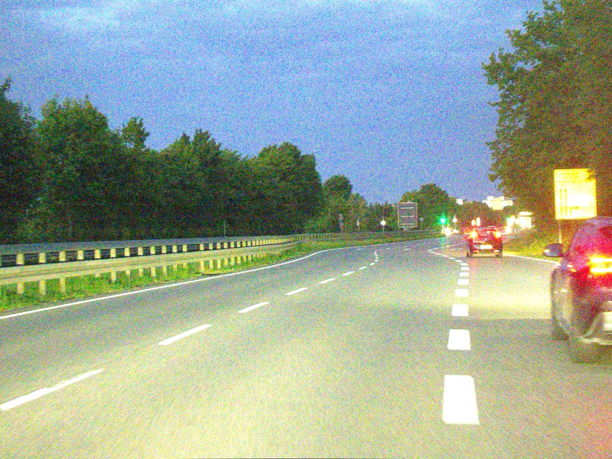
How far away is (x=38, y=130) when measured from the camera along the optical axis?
71478 mm

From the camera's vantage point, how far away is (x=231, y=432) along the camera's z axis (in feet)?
31.2

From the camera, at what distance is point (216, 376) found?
42.6 ft

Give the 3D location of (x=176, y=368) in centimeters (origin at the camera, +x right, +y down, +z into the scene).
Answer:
(-135, 144, 1367)

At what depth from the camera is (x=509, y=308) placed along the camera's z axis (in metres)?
23.4

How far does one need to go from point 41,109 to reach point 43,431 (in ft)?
208

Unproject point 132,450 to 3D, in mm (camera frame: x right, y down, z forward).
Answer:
(-1163, 1472, 8793)

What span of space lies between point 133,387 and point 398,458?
13.8ft

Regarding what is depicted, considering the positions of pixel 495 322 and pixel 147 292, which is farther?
pixel 147 292

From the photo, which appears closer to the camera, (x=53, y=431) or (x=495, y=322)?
(x=53, y=431)

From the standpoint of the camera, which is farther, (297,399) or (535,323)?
(535,323)

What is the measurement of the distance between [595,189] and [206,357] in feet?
177

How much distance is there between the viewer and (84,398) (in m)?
11.3

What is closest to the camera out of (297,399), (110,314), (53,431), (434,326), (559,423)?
(53,431)

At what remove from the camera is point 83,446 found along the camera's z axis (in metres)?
8.90

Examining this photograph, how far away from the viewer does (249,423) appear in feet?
32.5

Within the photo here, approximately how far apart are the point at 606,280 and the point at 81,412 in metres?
5.26

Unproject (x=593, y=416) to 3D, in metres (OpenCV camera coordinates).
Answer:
(2.26, 1.46, 10.34)

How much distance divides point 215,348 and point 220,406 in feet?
16.7

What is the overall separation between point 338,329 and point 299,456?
10158mm

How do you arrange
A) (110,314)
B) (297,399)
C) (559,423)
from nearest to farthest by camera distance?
1. (559,423)
2. (297,399)
3. (110,314)

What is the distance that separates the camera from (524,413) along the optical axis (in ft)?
34.6

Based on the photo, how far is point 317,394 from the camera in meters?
11.8
